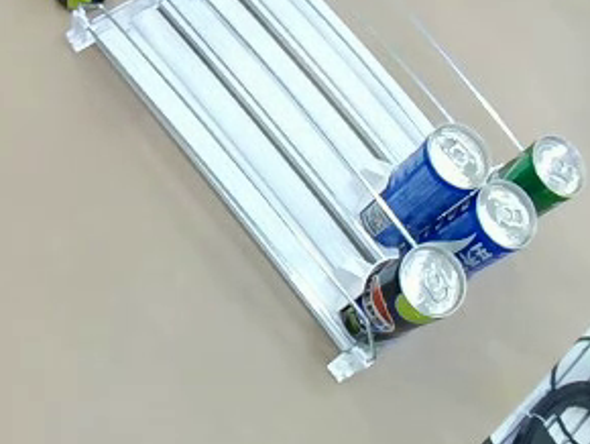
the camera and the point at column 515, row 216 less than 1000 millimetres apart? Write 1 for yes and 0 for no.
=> 1
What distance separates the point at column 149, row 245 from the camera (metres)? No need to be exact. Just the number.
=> 0.58
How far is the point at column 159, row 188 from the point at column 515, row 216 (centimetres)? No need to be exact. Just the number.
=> 28
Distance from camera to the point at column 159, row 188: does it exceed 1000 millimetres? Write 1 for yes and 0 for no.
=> 0
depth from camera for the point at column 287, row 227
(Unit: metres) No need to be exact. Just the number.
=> 0.62
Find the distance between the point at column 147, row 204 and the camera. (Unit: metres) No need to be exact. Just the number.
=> 0.59
